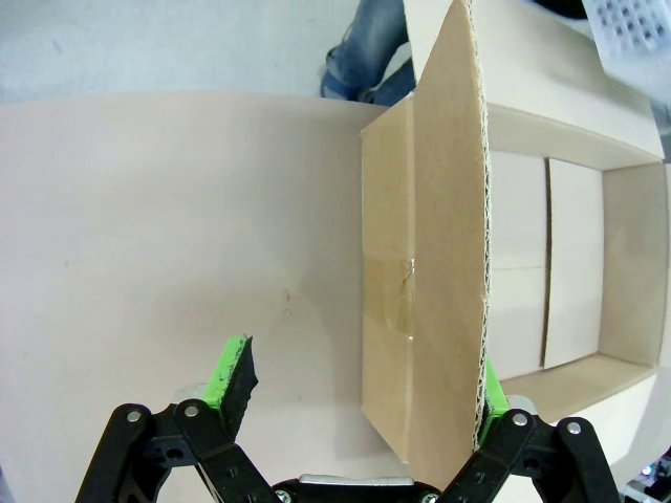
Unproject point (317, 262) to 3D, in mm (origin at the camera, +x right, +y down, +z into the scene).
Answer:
(-9, 2, 337)

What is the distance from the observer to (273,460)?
317 mm

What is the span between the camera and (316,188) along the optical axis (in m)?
0.338

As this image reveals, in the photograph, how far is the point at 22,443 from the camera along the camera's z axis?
236 mm

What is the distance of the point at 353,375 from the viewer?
350 millimetres

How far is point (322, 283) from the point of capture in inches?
13.33

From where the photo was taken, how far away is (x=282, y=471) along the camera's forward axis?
0.322 metres

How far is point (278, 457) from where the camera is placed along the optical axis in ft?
1.046

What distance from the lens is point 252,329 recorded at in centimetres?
31.8

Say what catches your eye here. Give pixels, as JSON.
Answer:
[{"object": "bare table", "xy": [158, 241]}]
